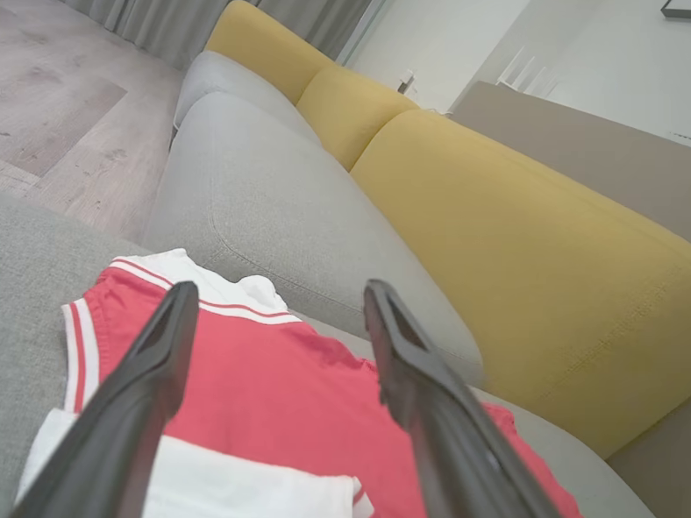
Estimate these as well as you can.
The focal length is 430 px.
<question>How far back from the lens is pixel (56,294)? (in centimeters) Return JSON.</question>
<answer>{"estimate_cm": 22.2}</answer>
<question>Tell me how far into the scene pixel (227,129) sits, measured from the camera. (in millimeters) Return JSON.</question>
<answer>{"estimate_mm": 969}</answer>
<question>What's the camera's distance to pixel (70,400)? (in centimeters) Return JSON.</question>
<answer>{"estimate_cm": 17.5}</answer>
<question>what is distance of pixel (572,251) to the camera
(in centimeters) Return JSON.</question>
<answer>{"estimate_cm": 80.2}</answer>
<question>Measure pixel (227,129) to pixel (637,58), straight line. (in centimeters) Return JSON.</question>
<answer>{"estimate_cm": 148.0}</answer>
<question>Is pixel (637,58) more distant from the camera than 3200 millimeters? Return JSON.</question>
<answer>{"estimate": false}</answer>
